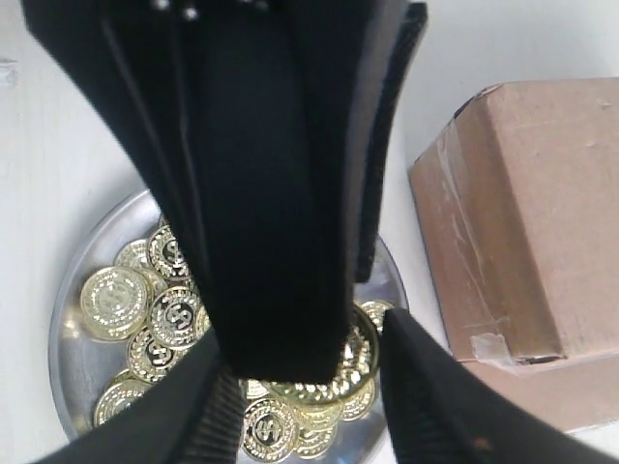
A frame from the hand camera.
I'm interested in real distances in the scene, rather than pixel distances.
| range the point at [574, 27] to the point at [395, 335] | 15in |
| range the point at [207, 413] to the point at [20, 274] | 9in |
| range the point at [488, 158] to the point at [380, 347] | 6in |
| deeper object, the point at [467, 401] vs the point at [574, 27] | The point at [574, 27] |
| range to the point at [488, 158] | 9in |
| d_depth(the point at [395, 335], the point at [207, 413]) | 1in |
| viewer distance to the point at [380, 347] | 5in |
